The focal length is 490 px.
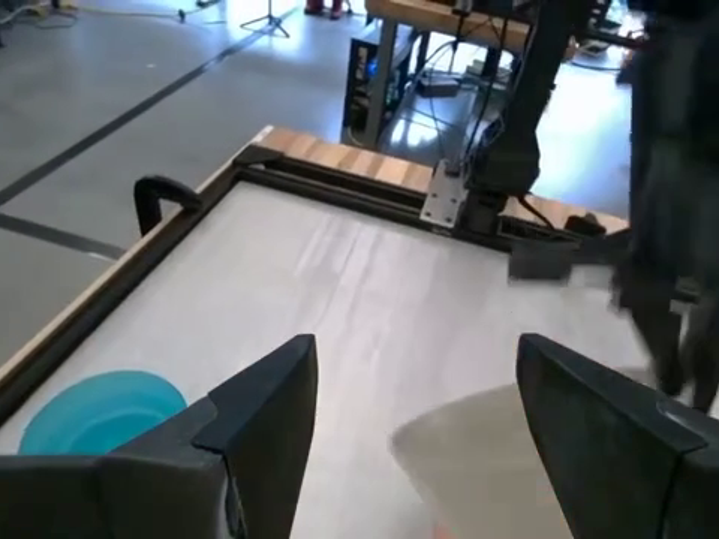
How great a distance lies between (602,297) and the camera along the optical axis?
0.67 m

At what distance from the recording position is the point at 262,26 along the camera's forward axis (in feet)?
13.13

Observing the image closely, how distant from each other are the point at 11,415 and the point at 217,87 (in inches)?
115.98

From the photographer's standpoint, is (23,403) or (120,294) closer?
(23,403)

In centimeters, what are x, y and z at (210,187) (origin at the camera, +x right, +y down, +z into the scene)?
(-21.5, -11.8, 70.8)

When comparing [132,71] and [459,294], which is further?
[132,71]

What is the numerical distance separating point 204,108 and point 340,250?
2463mm

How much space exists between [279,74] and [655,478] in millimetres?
3569

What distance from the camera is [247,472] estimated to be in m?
0.06

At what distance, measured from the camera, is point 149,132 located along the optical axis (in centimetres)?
251.8

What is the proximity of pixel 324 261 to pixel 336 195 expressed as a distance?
0.14 m

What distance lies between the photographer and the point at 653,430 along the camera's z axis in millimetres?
62

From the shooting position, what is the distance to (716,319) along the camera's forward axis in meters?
0.24

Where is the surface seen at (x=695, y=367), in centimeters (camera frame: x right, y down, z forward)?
(17.7, 5.1, 24.7)

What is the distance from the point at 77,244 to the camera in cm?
183.1

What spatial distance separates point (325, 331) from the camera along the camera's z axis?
56.0 centimetres

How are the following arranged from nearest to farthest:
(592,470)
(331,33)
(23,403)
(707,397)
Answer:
(592,470) → (707,397) → (23,403) → (331,33)

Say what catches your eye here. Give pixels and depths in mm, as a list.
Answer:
- turquoise bowl [99,412]: 402 mm
